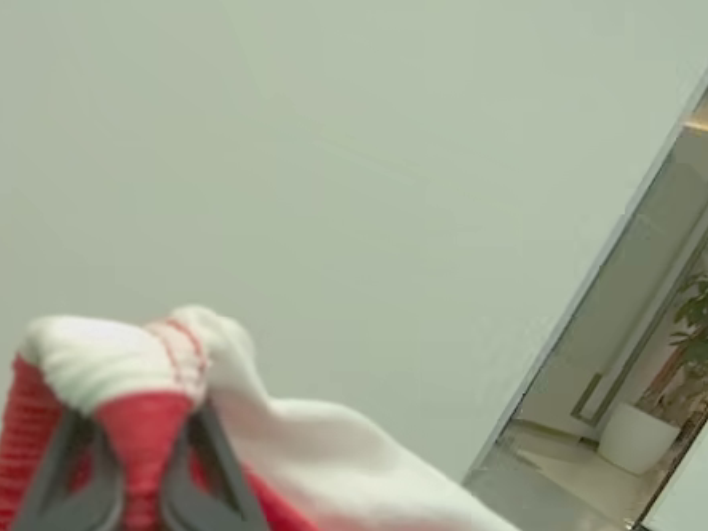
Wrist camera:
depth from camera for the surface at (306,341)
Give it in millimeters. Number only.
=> 907
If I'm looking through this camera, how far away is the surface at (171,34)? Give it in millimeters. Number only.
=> 659
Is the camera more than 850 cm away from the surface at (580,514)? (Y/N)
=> N
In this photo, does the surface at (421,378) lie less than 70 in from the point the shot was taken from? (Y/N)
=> Y
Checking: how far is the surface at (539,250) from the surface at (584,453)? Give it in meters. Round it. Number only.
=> 4.19
